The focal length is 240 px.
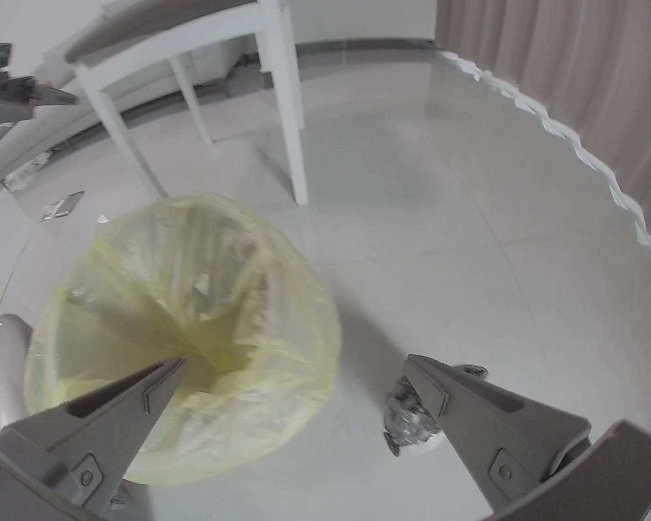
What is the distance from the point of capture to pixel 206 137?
57.7cm

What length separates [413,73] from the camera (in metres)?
0.920

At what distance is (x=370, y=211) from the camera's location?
18.91 inches

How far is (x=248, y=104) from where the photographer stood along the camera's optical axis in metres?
0.703

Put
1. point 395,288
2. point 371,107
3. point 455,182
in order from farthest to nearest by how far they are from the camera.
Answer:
point 371,107 > point 455,182 > point 395,288

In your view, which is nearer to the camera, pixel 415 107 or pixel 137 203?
pixel 137 203

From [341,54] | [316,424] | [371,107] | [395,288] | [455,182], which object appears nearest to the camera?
[316,424]

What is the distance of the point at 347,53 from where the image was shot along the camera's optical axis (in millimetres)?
1051

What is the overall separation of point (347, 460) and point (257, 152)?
664mm

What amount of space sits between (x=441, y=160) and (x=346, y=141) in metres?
0.261

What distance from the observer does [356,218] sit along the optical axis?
471 mm

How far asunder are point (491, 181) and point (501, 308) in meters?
0.360

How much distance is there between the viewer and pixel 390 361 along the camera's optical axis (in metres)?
0.346

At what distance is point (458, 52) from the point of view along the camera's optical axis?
2.750ft

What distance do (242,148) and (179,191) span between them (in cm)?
20.6

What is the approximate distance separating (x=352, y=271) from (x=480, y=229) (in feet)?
1.022

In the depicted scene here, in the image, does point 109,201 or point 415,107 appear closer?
point 109,201

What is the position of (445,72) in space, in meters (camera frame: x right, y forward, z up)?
(0.683, 0.991, 0.985)

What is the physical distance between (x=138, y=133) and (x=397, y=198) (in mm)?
920

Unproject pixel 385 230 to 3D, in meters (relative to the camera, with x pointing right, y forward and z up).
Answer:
(0.118, 0.460, 0.059)

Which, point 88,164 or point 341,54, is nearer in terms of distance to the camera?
point 88,164

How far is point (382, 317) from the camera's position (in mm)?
378

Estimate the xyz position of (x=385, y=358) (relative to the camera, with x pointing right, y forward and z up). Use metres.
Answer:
(0.093, 0.348, -0.148)
